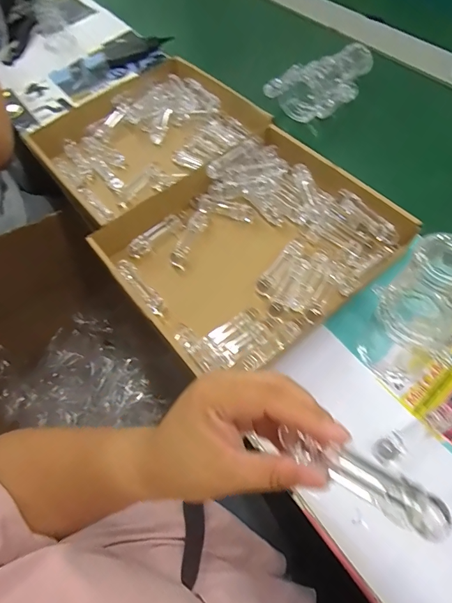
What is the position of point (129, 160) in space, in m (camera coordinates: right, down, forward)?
(-0.165, -0.240, 0.668)

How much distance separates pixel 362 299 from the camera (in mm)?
449

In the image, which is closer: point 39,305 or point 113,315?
point 39,305

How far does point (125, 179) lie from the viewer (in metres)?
0.638

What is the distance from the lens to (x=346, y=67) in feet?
2.147

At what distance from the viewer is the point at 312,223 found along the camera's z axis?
526 millimetres

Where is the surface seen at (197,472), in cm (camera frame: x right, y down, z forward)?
(-1.6, 9.8, 22.4)

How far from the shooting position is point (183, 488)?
230 millimetres

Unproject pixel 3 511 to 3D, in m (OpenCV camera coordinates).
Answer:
(-0.157, 0.148, 0.277)

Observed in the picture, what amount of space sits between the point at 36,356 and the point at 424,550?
90.7cm

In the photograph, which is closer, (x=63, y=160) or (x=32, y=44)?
(x=63, y=160)

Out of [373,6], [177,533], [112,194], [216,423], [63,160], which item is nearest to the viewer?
[216,423]

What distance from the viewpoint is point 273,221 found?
1.799 feet

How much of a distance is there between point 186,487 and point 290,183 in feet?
1.544

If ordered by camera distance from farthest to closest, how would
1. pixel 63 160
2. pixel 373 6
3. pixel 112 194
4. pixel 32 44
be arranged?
pixel 373 6 > pixel 32 44 > pixel 63 160 > pixel 112 194

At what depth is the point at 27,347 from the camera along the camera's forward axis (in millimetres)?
954

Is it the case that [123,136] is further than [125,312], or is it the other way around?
[125,312]

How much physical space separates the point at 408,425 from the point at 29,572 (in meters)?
0.338

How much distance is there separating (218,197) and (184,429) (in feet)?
1.305

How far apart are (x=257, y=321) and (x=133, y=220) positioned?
22.9 cm

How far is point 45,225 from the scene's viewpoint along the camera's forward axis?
0.770 metres

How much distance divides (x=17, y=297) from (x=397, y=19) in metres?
1.474

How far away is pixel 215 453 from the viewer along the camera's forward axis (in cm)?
22.1
